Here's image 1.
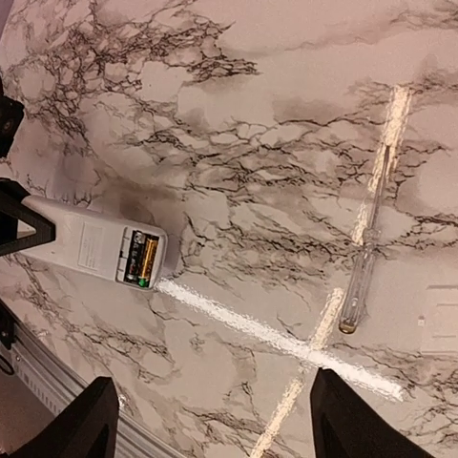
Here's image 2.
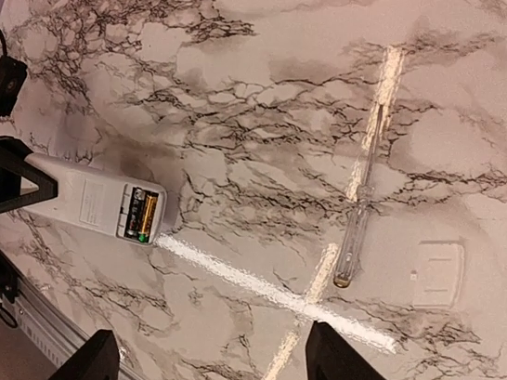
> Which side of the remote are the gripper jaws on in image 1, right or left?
right
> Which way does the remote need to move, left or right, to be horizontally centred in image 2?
right
